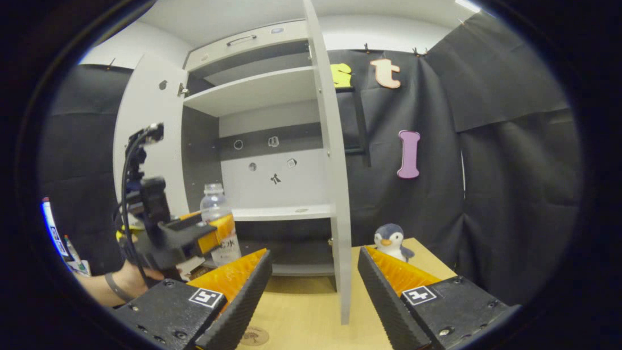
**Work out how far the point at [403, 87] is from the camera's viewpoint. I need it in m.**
Roughly 0.832 metres.

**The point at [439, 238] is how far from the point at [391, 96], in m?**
Roughly 0.989 metres.

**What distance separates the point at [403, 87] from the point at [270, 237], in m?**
Roughly 1.160 metres.

